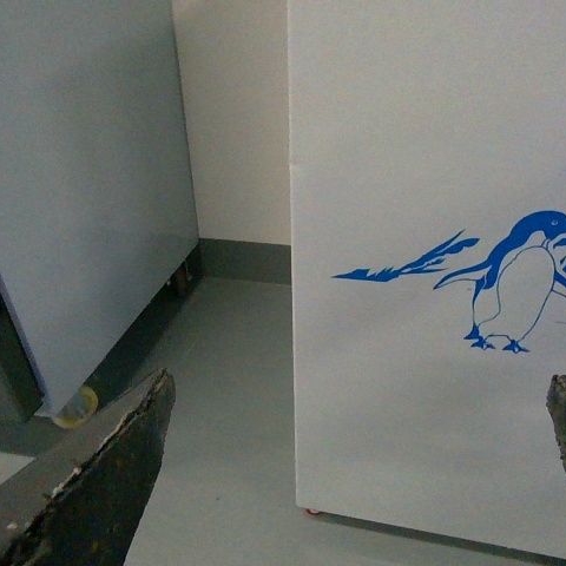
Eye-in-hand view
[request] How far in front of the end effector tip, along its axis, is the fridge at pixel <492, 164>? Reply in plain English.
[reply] 24.9 centimeters.
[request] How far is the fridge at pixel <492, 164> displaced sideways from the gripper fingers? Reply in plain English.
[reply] Estimate: 11.3 centimeters to the right.
